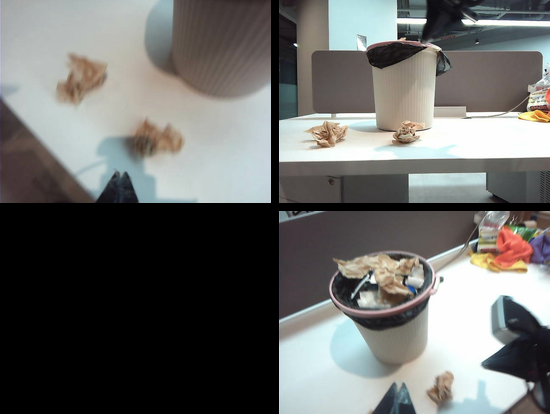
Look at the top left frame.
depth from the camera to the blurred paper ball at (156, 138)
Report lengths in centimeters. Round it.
28 centimeters
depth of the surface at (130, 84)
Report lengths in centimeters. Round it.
37 centimeters
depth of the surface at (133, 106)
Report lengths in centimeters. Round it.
35 centimeters
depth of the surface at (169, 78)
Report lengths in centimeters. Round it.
37 centimeters
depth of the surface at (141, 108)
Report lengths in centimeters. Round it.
35 centimeters
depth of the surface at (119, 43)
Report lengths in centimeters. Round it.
42 centimeters
